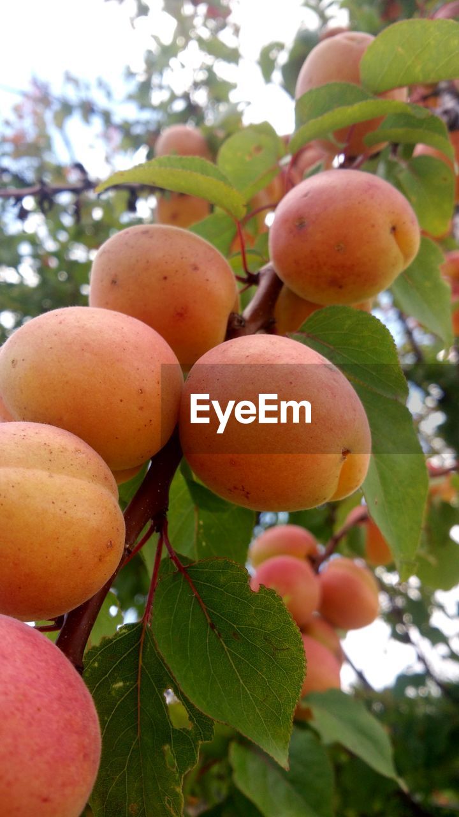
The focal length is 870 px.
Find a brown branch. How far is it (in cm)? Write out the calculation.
Pixel: (135, 525)
Opposite edges: (67, 658), (177, 432)
Apparent size = sqrt((177 - 67)^2 + (658 - 432)^2) = 251 px
True size: about 5.8 cm
Distance = focal length * true size / apparent size = 870 * 5.8 / 251 = 20.1 cm
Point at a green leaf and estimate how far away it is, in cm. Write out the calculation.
Pixel: (386, 422)
Opposite edges: (344, 306), (410, 571)
Apparent size = sqrt((410 - 344)^2 + (571 - 306)^2) = 273 px
True size: about 7.8 cm
Distance = focal length * true size / apparent size = 870 * 7.8 / 273 = 24.9 cm
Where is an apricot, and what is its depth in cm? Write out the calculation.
Pixel: (280, 445)
Opposite edges: (190, 373), (362, 481)
Apparent size = sqrt((362 - 190)^2 + (481 - 373)^2) = 203 px
True size: about 4.6 cm
Distance = focal length * true size / apparent size = 870 * 4.6 / 203 = 19.7 cm
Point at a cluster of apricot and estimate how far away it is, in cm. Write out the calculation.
Pixel: (314, 598)
Opposite edges: (284, 524), (339, 686)
Apparent size = sqrt((339 - 284)^2 + (686 - 524)^2) = 171 px
True size: about 8.2 cm
Distance = focal length * true size / apparent size = 870 * 8.2 / 171 = 41.7 cm
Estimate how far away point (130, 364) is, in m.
0.197
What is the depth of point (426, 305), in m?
0.333
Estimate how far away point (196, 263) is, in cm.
24.0
